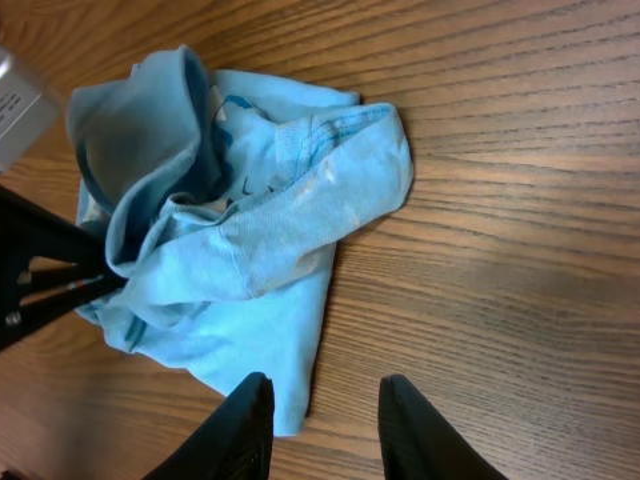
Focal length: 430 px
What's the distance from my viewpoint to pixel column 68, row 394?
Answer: About 428 mm.
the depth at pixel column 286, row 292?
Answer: About 258 mm.
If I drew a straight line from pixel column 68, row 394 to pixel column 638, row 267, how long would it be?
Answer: About 479 mm.
